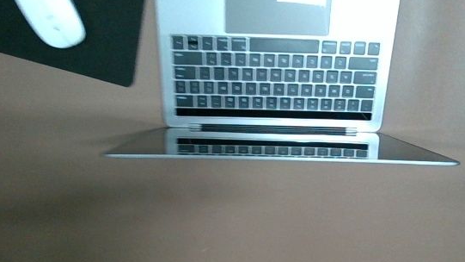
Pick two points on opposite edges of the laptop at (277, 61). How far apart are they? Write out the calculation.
Real size ≈ 30.4 cm
Endpoints: (159, 59), (390, 64)
Apparent size = √((390 - 159)² + (64 - 59)²) = 231 px
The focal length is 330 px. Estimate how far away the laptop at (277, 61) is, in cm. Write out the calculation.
Depth = focal length · real size / apparent size = 330 · 30.4 / 231 = 43.4 cm
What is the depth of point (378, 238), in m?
0.536
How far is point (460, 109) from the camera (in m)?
0.466
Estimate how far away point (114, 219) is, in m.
0.514
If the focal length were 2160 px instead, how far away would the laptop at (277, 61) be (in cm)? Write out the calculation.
Depth = focal length · real size / apparent size = 2160 · 30.4 / 231 = 284.3 cm
